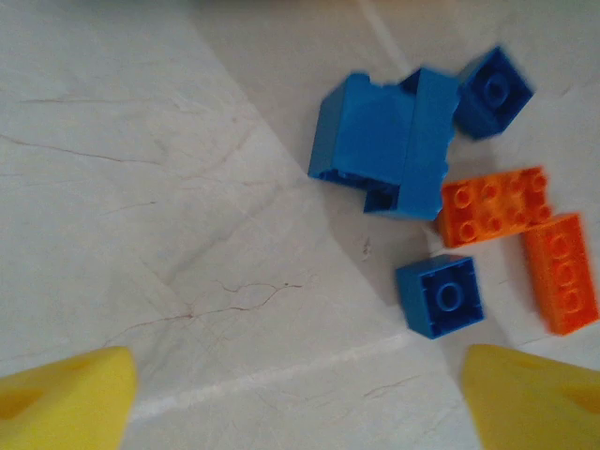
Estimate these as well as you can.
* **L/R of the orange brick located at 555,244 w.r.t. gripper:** right
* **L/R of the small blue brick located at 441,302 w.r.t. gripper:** right
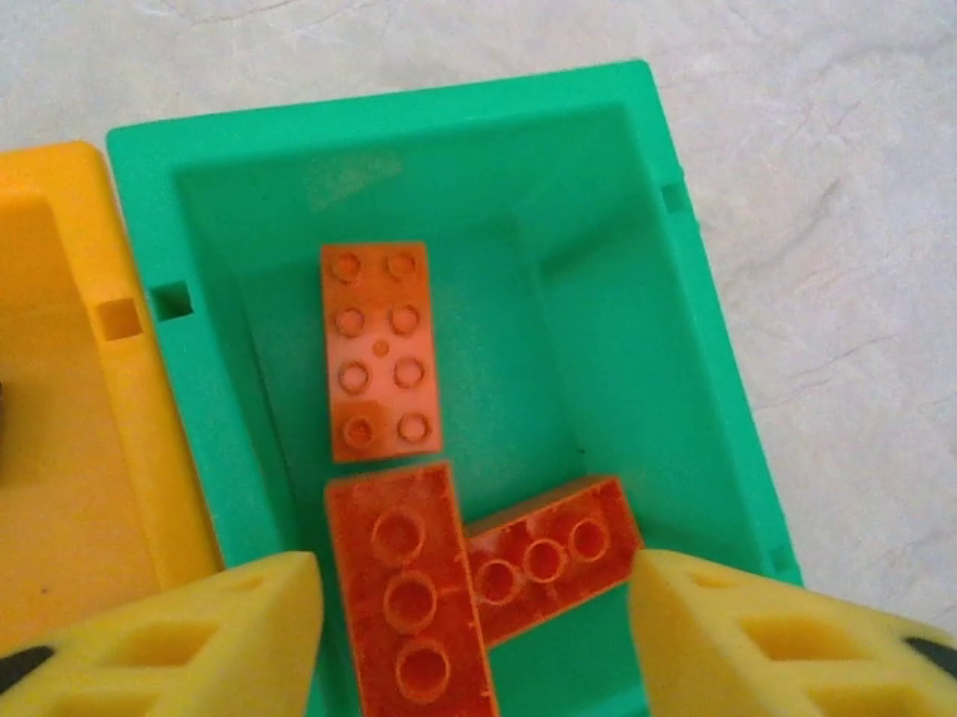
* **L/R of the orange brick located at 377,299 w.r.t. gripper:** left
